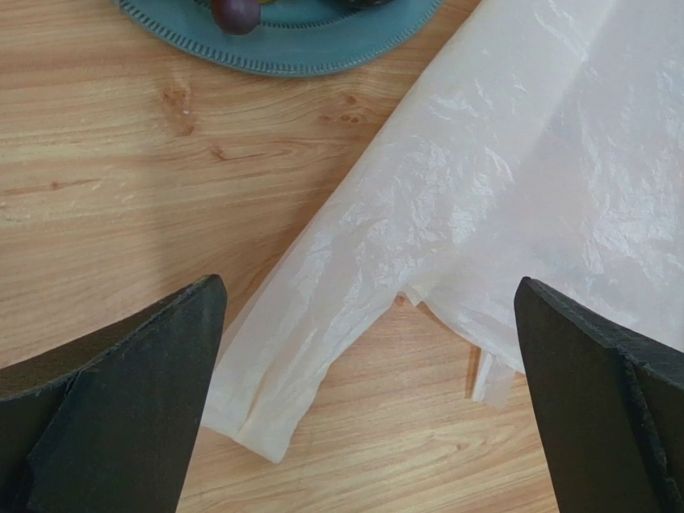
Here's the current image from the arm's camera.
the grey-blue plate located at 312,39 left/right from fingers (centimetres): left by 3.2
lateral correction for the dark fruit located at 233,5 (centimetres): left by 5.9
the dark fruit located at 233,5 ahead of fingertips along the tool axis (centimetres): 13.0
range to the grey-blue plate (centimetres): 27.2
